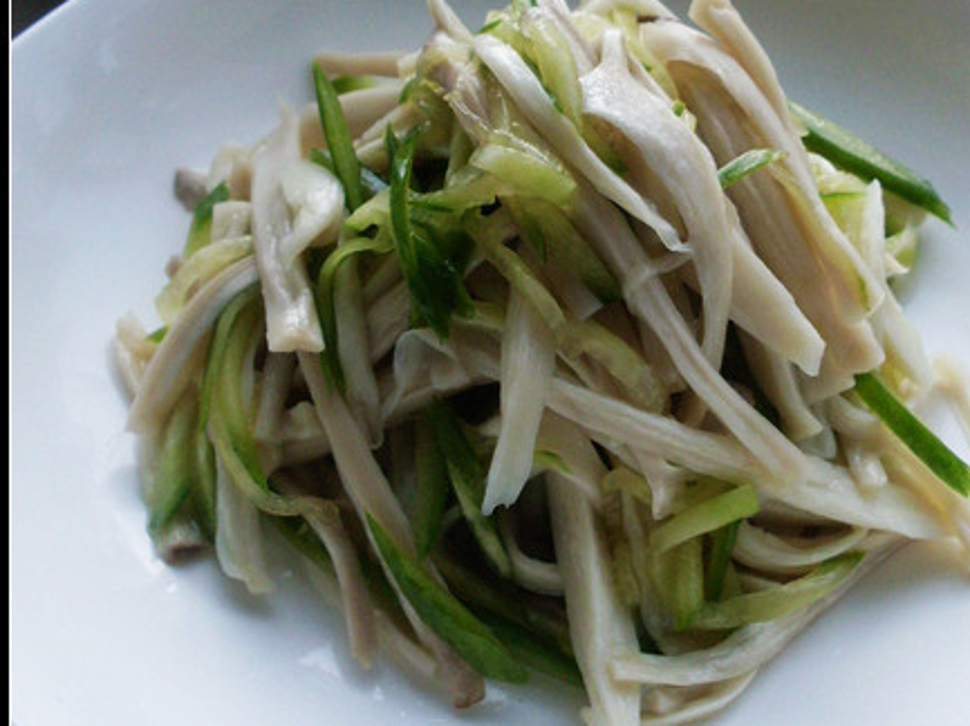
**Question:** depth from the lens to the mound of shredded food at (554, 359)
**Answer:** 369 mm.

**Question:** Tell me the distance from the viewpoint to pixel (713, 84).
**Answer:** 384 mm.

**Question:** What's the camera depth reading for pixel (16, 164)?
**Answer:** 404 mm.

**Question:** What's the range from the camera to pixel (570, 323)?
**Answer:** 369 mm.

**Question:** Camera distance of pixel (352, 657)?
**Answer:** 368 mm.

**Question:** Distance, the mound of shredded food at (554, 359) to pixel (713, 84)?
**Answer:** 58 mm.

